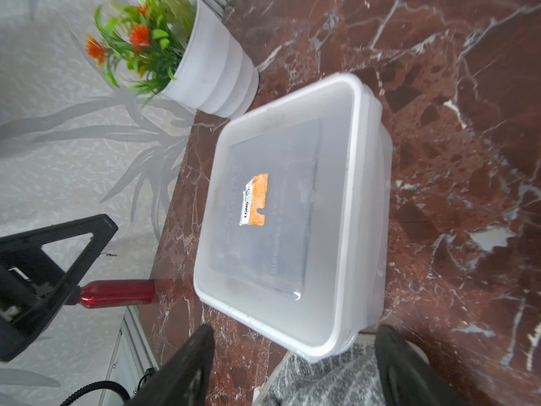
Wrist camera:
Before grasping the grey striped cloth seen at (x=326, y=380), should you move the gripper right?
Yes.

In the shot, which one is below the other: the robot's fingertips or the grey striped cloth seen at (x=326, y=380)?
The grey striped cloth seen at (x=326, y=380).

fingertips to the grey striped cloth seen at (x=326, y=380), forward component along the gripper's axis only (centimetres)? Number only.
2.6

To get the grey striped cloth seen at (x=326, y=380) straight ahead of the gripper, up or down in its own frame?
down

